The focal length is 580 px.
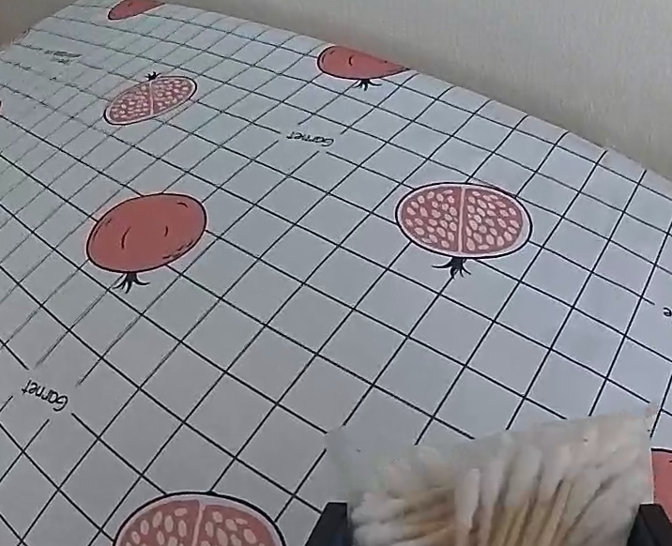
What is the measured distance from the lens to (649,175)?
328 mm

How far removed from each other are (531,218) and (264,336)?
15.8cm

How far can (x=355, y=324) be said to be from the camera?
0.869ft

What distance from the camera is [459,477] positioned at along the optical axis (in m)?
0.106

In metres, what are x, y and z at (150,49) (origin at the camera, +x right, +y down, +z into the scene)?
(-0.173, -0.199, 0.469)

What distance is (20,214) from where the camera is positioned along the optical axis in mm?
339

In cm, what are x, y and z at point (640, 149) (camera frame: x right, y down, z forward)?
(22.9, -10.5, 39.9)

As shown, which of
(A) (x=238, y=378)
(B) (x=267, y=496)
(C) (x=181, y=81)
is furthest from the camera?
(C) (x=181, y=81)

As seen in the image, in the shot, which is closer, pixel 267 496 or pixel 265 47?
pixel 267 496

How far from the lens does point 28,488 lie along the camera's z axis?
8.66 inches

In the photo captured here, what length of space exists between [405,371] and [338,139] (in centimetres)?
17.3

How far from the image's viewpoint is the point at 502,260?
0.286m

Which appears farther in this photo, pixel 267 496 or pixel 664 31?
pixel 664 31

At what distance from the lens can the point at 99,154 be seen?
370 mm

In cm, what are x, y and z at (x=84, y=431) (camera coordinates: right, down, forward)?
(-11.7, 6.4, 23.7)

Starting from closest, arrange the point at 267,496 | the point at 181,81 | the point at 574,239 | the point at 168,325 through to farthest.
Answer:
the point at 267,496 → the point at 168,325 → the point at 574,239 → the point at 181,81

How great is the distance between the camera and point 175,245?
1.006ft

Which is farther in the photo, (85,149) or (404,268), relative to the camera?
(85,149)

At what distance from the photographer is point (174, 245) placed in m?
0.306

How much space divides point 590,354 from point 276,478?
15.2 cm

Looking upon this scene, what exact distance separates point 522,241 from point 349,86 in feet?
0.596

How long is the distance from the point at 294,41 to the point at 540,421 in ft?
1.179
